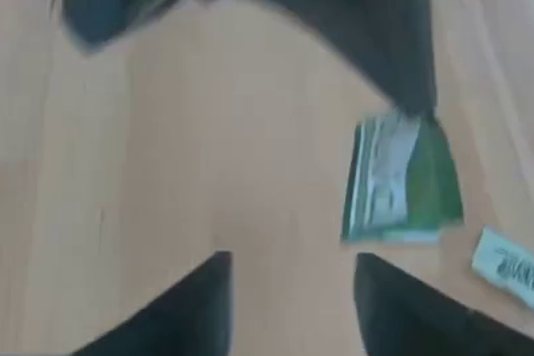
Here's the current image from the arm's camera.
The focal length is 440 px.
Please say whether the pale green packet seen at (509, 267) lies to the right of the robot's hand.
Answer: Yes
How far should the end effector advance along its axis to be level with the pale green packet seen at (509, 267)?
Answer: 5.8 in ahead.
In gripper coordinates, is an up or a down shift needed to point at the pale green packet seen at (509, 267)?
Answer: Shift down.
